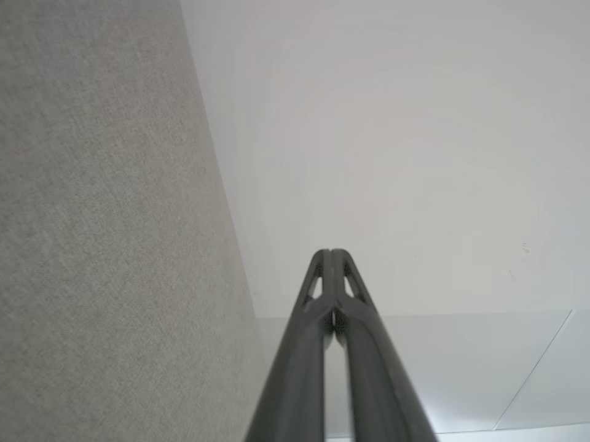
Need depth of the spot at pixel (546, 212) from the camera. Report lengths in cm. Round it. Format: JSON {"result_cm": 56}
The spot at pixel (291, 224): more than 200 cm from the lens or not? Format: JSON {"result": false}
What's the distance from my viewpoint to the spot at pixel (385, 131), in cm? Round it. Format: JSON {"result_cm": 53}
Please tell me the depth of the spot at pixel (356, 40) as seen from the camera. Report lengths in cm. Round it. Format: JSON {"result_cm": 45}
